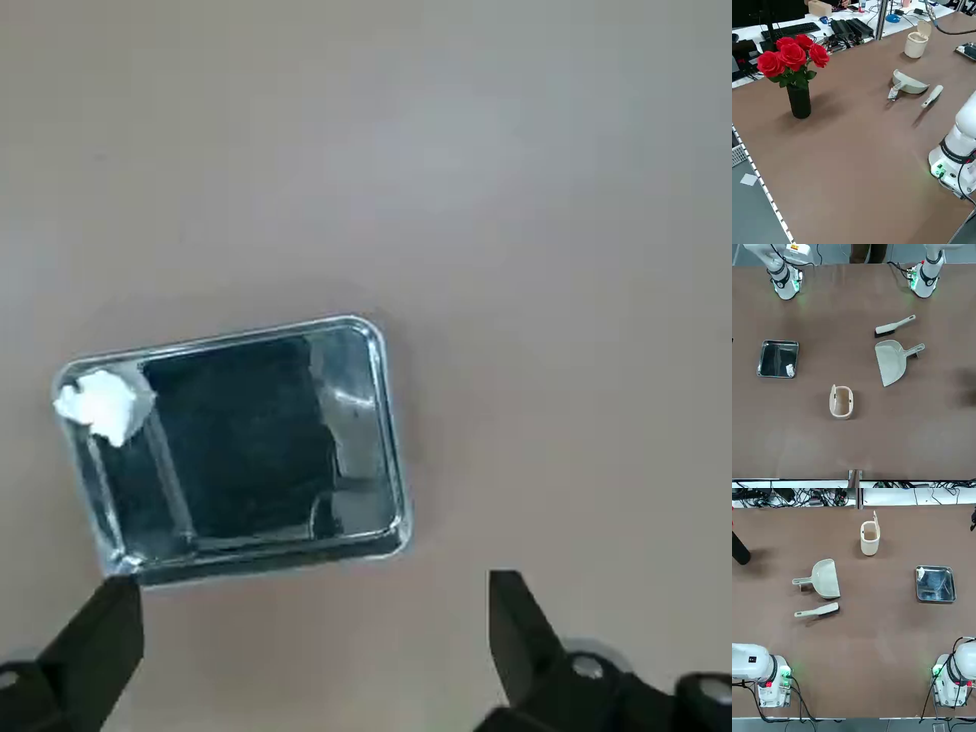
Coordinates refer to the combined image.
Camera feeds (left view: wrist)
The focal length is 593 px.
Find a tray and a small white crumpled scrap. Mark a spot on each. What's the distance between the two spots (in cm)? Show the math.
Tray: at (235, 450), depth ≈ 48.2 cm
Small white crumpled scrap: at (104, 405), depth ≈ 47.6 cm
Offset in the image plane ≈ 11.2 cm
Depth offset = 48.2 − 47.6 = 0.6 cm
Straight-line distance = √(offset in the image plane² + depth offset²) = √(11.2² + 0.6²) = 11.2 cm
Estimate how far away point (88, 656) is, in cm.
11.4
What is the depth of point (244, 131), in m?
0.434
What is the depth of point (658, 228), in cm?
43.9
